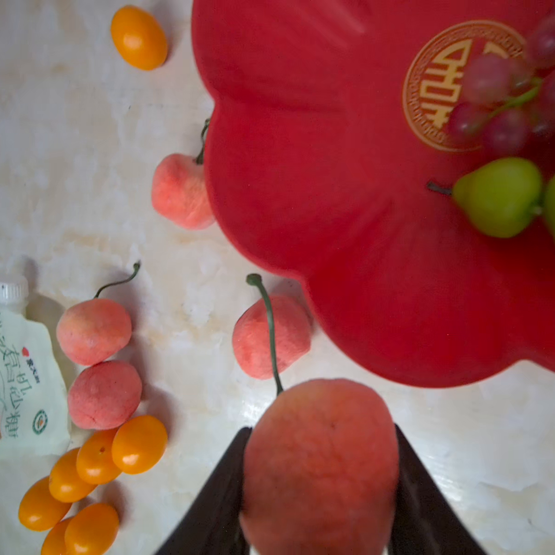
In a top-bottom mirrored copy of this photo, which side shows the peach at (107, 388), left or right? left
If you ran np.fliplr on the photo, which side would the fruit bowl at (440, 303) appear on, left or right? left
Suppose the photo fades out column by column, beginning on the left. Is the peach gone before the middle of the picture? yes
